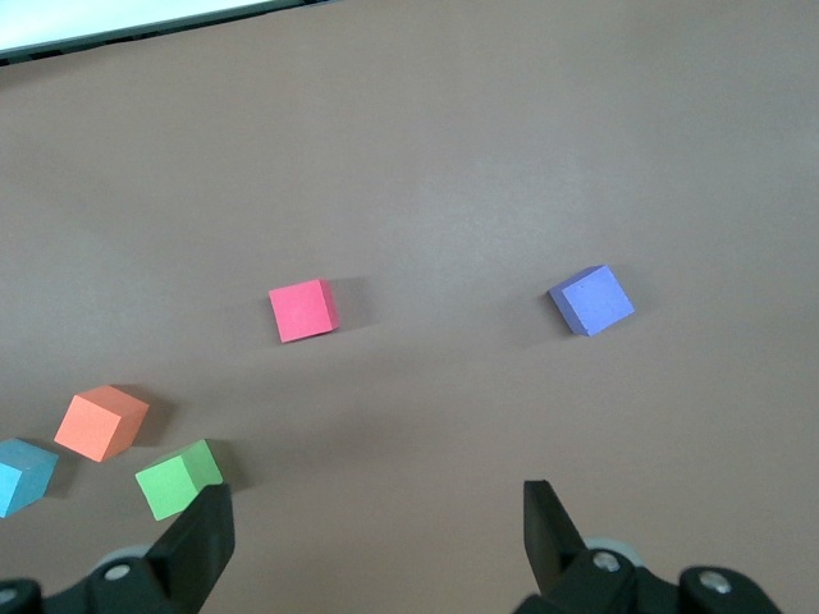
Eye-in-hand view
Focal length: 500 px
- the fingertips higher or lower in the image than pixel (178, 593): higher
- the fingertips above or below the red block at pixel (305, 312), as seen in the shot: below
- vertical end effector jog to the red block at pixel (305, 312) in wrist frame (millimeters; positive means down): -11
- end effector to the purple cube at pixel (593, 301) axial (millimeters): 386
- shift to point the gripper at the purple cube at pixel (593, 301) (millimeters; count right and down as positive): [+214, -24]
